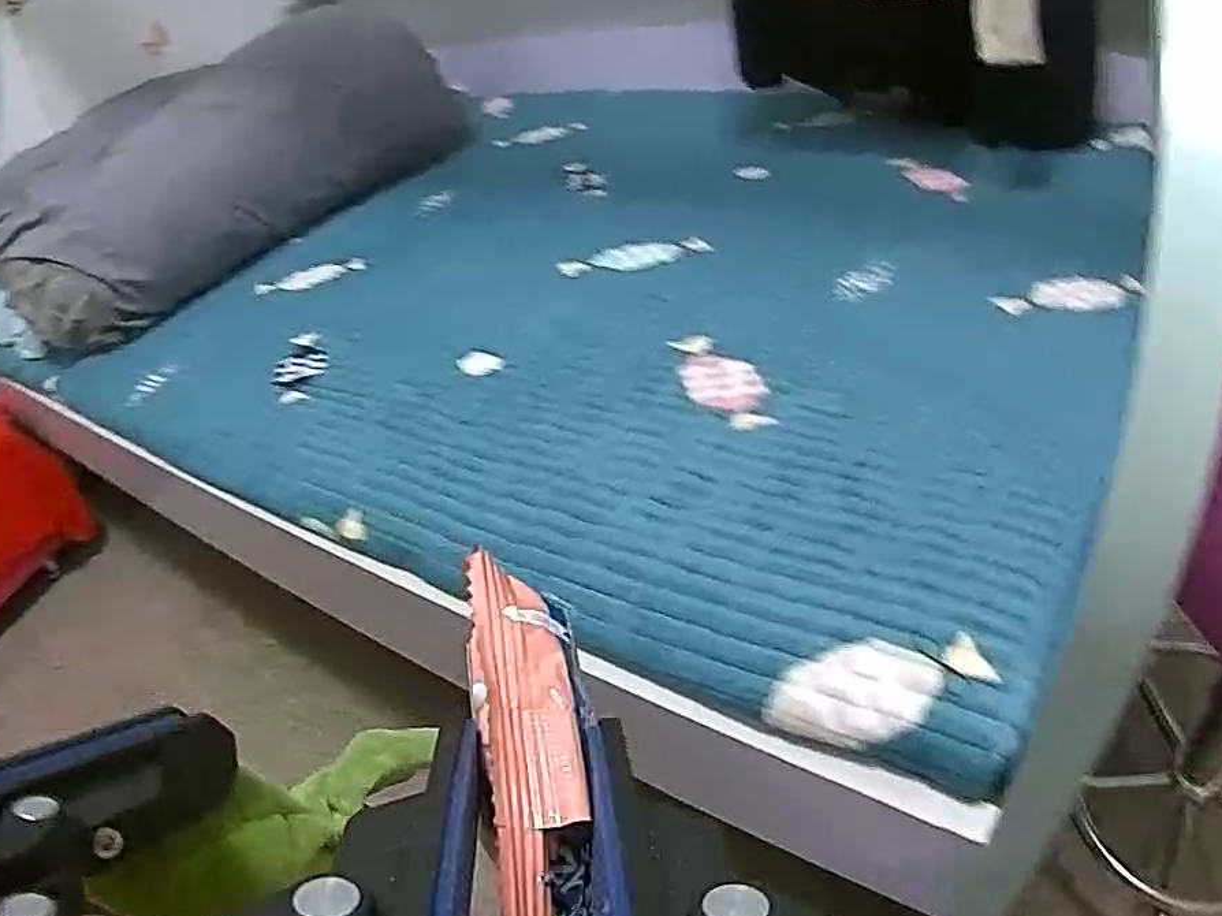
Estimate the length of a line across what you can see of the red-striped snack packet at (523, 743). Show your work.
Physical size ≈ 1.3 cm
Edges: (483, 749), (578, 735)
Apparent size = √((578 - 483)² + (749 - 735)²) = 96 px
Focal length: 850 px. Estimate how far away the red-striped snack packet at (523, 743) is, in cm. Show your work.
Distance from the camera = focal length · physical size / apparent size = 850 · 1.3 / 96 = 11.5 cm
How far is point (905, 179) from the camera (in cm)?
95.5
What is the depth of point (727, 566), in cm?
54.7
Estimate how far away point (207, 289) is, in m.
1.244
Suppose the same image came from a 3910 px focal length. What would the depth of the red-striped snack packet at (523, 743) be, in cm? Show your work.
Distance from the camera = focal length · physical size / apparent size = 3910 · 1.3 / 96 = 52.9 cm
